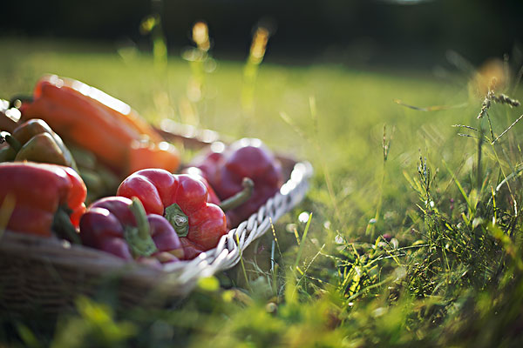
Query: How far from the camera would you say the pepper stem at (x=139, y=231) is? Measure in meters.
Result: 0.470 m
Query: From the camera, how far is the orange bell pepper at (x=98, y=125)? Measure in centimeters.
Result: 68.3 cm
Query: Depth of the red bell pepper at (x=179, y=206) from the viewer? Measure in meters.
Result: 0.534 m
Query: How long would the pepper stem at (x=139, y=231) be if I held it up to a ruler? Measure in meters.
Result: 0.042 m
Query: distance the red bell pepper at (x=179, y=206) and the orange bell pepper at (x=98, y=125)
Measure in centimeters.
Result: 19.5 cm
